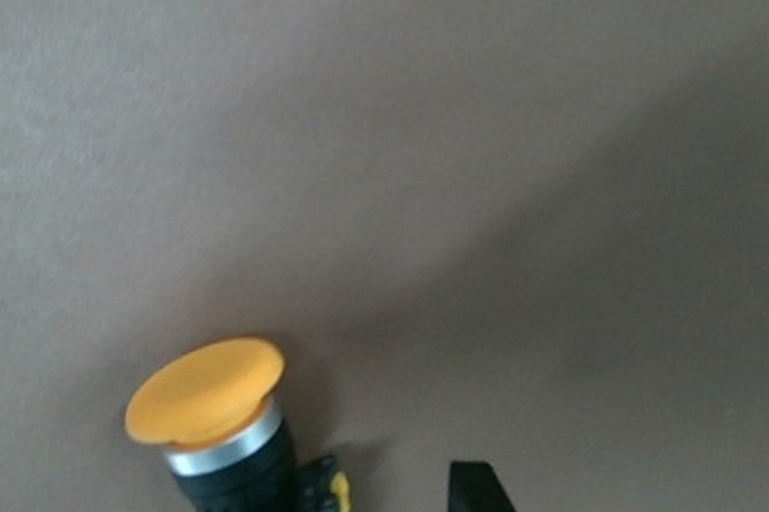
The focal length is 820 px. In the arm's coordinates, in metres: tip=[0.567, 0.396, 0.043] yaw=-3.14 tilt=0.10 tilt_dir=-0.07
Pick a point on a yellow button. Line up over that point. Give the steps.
Yellow button: at (230, 468)
Spot straight below the gripper: (232, 447)
Error right in the picture ≈ -0.001 m
Error up in the picture ≈ -0.005 m
Picture right, in the arm's axes = (cos(yaw), sin(yaw)) = (cos(-3.14), sin(-3.14)) = (-1.000, -0.002)
Picture up, in the arm's axes = (-sin(yaw), cos(yaw)) = (0.002, -1.000)
Move = error right × picture right + error up × picture up = -0.001 × (-1.000, -0.002) + (-0.005) × (0.002, -1.000) = (0.001, 0.005) m
Goal = tip + move = (0.567, 0.396) + (0.001, 0.005) = (0.568, 0.401) m
Length of the move = √(0.001² + 0.005²) = 0.005 m
Lined up before moving (within 0.02 m)? 0.005 < 0.02, so yes
